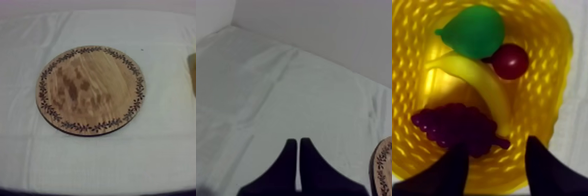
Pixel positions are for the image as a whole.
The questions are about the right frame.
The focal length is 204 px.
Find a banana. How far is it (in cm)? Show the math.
Pixel: (480, 78)
Endpoints: (444, 55), (510, 115)
Size in the image = √((510 - 444)² + (115 - 55)²) = 89 px
Real size ≈ 11.3 cm
Distance = focal length × real size / size in the image = 204 × 11.3 / 89 = 25.9 cm
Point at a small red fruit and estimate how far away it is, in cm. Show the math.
Pixel: (510, 61)
Endpoints: (495, 72), (524, 51)
Size in the image = √((524 - 495)² + (72 - 51)²) = 36 px
Real size ≈ 4.4 cm
Distance = focal length × real size / size in the image = 204 × 4.4 / 36 = 24.9 cm
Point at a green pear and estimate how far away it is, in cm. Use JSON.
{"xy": [472, 29], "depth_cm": 20.7}
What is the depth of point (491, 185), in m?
0.204
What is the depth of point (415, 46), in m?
0.211
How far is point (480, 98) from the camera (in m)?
0.269
